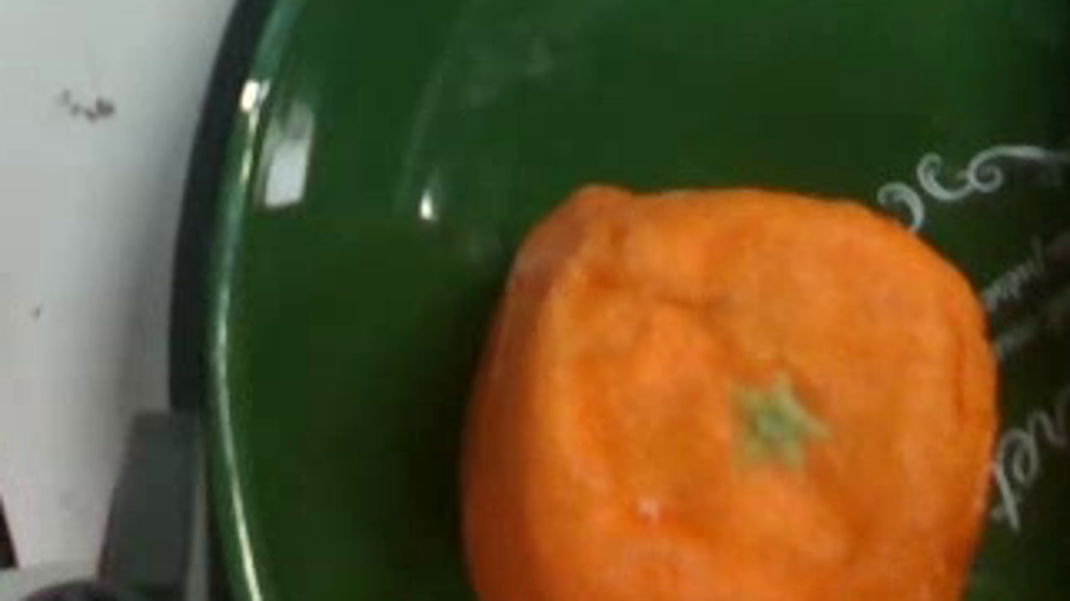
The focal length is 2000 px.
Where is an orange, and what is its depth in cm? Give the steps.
Position in the image: (729, 446)
Endpoints: (467, 432), (987, 484)
Apparent size = √((987 - 467)² + (484 - 432)²) = 523 px
Actual size ≈ 5.4 cm
Depth = focal length × actual size / apparent size = 2000 × 5.4 / 523 = 20.7 cm
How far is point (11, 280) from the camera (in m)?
0.264
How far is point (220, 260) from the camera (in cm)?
22.5
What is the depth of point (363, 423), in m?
0.243
